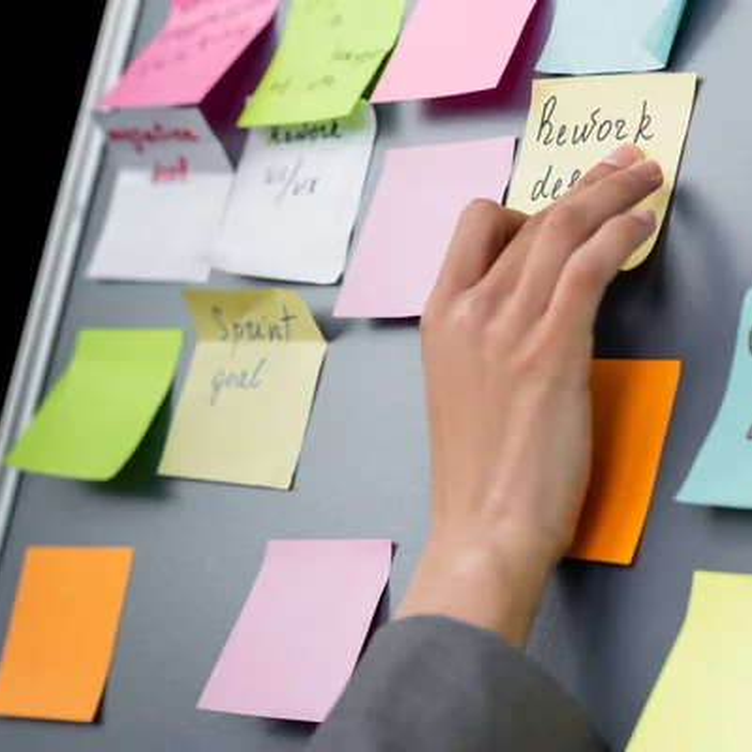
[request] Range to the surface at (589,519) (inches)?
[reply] Roughly 28.3 inches
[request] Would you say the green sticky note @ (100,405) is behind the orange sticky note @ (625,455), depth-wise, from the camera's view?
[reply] Yes
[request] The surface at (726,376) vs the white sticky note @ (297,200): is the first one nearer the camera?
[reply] Yes
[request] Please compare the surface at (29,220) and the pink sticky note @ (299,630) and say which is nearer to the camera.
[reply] The pink sticky note @ (299,630)
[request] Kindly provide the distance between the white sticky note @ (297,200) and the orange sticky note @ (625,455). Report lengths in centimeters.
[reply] Roughly 22.2 centimeters
